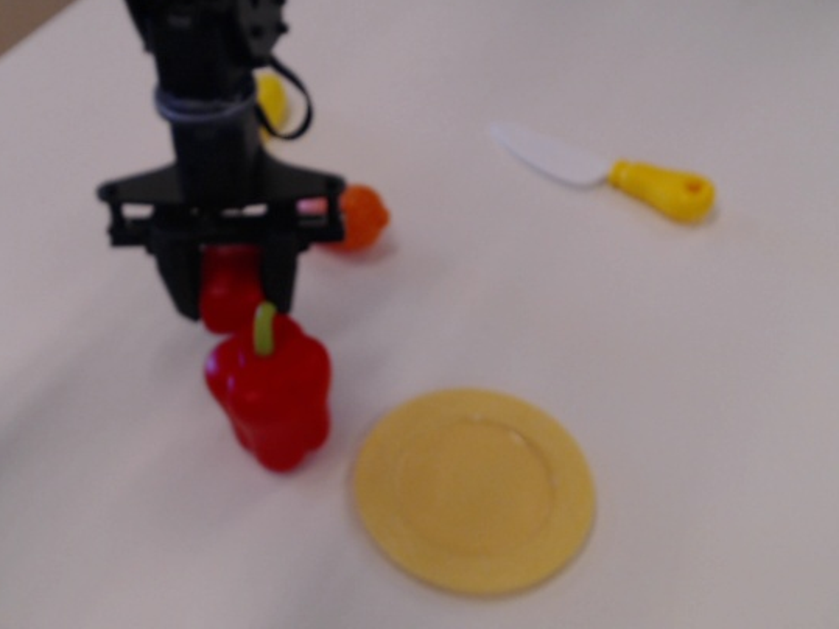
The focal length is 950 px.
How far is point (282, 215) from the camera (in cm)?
39.8
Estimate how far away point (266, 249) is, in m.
0.399
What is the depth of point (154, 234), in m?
0.396
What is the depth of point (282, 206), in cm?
40.0
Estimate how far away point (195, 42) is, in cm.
33.6
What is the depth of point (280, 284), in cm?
41.3
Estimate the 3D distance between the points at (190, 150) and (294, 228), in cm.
5.5
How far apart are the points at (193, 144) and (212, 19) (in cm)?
5.2
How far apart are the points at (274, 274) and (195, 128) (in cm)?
8.2
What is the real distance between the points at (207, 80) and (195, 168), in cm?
4.1
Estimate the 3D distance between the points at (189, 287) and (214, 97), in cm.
9.7
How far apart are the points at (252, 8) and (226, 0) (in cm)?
1.1
